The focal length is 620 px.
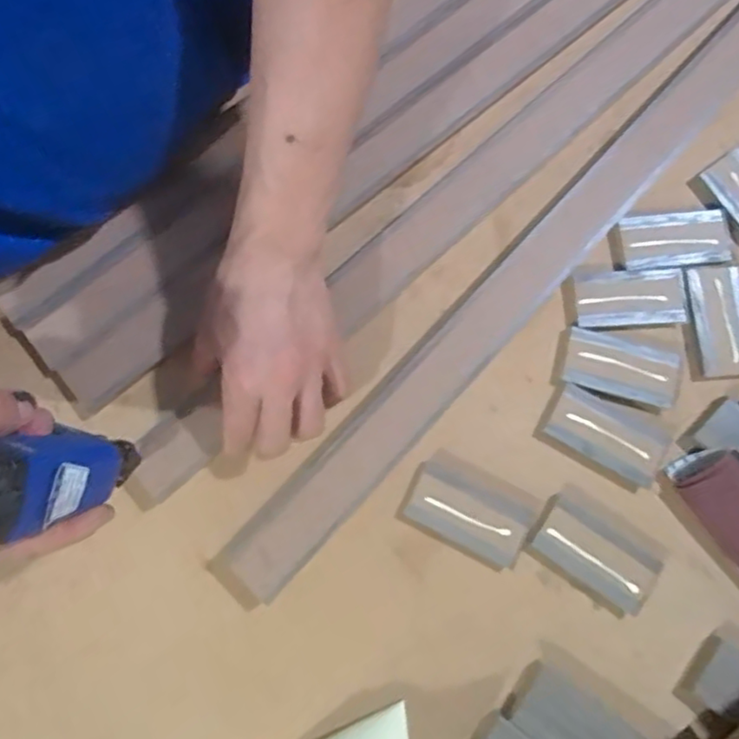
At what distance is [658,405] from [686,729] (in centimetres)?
20.9

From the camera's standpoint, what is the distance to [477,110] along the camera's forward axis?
1.523ft

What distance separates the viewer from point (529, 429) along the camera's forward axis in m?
0.451

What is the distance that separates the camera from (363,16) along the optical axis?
0.290 metres

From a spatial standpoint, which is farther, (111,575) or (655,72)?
(655,72)

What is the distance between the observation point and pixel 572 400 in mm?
446

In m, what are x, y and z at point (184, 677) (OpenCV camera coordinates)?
(-0.122, 0.198, 0.417)

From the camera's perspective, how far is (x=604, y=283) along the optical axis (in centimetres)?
45.6

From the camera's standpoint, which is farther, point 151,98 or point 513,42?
point 513,42

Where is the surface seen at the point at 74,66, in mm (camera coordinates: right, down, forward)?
(-140, -143, 272)

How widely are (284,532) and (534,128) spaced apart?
1.126ft

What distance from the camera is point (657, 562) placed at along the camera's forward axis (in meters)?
0.439

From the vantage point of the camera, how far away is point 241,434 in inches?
15.36

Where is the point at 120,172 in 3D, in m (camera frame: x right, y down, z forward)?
(-0.155, -0.122, 0.364)

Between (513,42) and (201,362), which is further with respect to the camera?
(513,42)

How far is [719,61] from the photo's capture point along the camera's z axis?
0.478 metres

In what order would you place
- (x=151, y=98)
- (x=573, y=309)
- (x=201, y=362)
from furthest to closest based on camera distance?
(x=573, y=309) > (x=201, y=362) > (x=151, y=98)

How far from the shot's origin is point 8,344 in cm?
43.4

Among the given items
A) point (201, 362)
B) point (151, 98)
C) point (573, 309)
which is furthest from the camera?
point (573, 309)

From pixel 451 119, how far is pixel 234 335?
0.243 meters

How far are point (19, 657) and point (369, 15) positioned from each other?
447 mm

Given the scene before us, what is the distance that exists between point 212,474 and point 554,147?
1.128 feet
